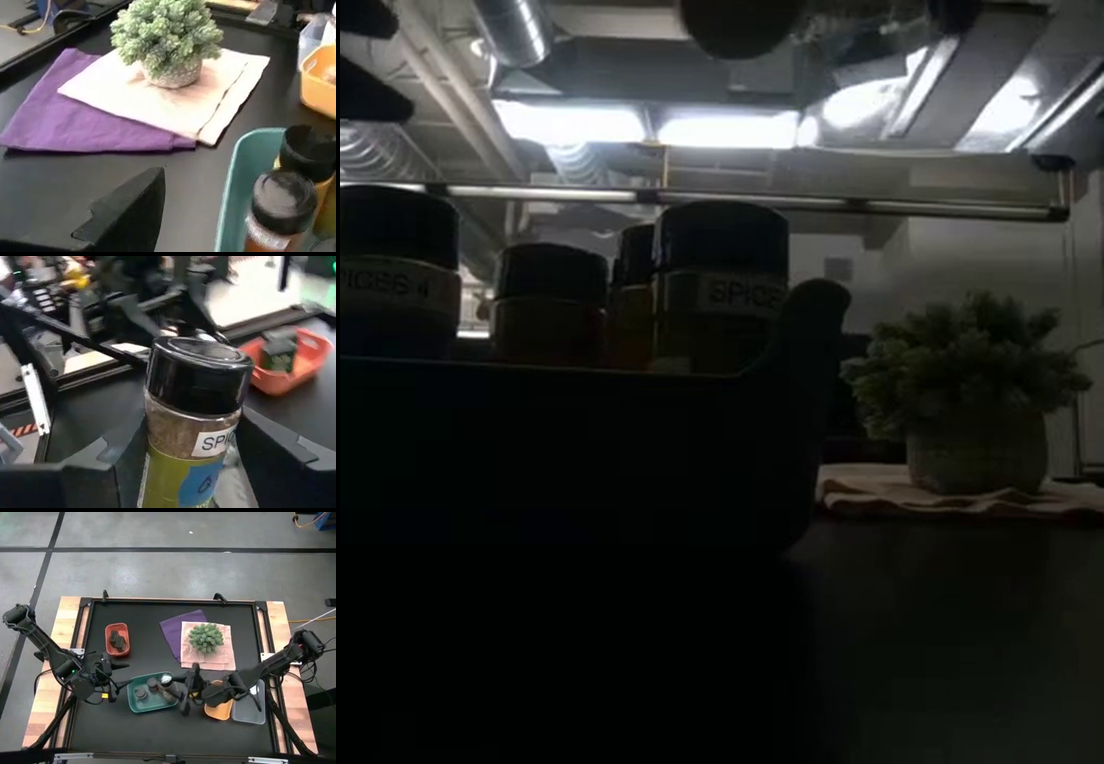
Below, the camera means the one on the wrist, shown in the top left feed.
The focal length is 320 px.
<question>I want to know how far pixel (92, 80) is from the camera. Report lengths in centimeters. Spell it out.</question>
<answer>fifty centimetres</answer>
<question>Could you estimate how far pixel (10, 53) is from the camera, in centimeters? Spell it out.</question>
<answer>two hundred sixty centimetres</answer>
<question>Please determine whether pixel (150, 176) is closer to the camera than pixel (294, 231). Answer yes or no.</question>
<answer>yes</answer>
